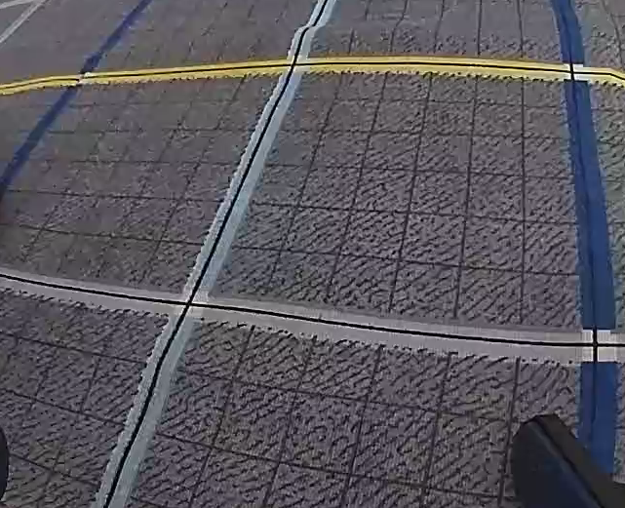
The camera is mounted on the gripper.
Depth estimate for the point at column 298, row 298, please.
162 mm
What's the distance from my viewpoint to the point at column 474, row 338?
145 mm
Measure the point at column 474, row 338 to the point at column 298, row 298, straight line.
48 mm
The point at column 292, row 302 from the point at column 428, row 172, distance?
61 mm
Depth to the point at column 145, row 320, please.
167 mm
